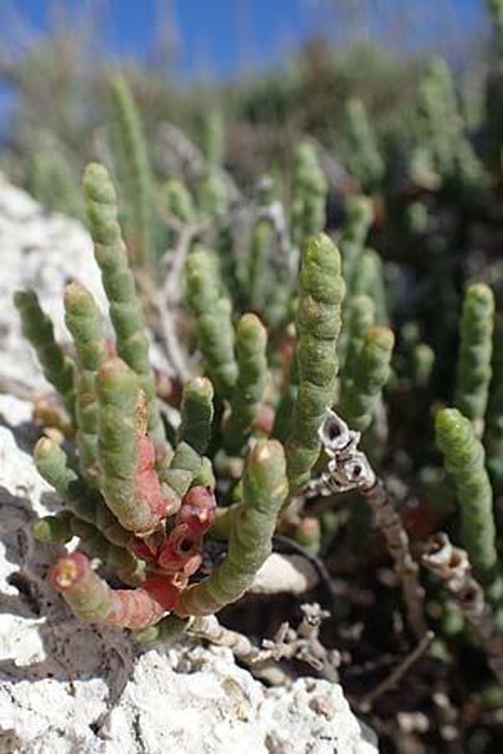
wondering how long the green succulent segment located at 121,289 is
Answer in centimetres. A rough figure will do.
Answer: End to end, the green succulent segment located at 121,289 spans about 4 cm.
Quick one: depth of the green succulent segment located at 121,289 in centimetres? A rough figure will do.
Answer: The green succulent segment located at 121,289 lies at roughly 20 cm from the camera.
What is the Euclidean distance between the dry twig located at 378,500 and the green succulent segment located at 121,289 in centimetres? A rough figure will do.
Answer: A string stretched from the dry twig located at 378,500 to the green succulent segment located at 121,289 would measure 5 cm.
